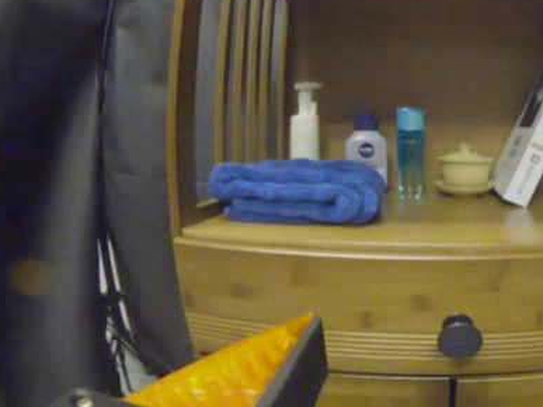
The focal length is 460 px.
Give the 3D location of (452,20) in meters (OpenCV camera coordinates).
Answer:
(0.276, -0.340, 0.642)

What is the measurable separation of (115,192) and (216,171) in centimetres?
45.2

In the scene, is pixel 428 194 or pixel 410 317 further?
pixel 428 194

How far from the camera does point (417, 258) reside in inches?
14.67

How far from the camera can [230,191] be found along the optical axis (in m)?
0.48

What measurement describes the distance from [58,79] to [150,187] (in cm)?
28.8

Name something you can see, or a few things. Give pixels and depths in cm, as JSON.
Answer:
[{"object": "drawer", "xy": [451, 305], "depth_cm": 37.1}]

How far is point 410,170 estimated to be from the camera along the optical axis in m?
0.63

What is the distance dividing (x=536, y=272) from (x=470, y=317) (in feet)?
0.24

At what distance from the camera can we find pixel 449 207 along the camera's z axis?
0.54 m

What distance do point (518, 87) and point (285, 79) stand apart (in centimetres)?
38.8

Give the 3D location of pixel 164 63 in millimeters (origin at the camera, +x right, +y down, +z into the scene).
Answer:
(-217, -283, 820)

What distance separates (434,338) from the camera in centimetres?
38.4

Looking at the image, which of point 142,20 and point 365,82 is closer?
point 365,82

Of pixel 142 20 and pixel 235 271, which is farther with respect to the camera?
pixel 142 20

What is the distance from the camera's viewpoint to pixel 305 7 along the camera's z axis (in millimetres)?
722

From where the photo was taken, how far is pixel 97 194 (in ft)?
2.82

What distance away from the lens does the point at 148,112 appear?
0.83 metres
